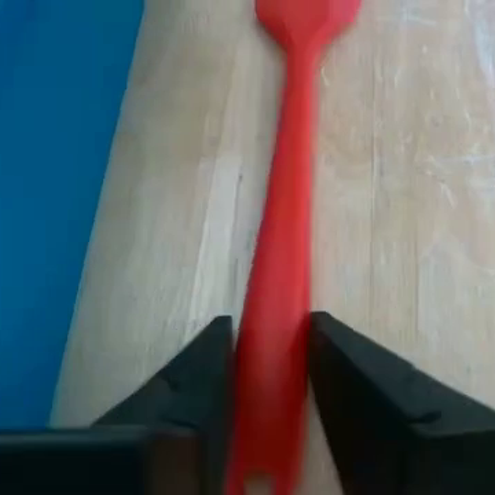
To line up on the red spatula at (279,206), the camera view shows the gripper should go up.
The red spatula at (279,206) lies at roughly 10.7 cm from the camera.
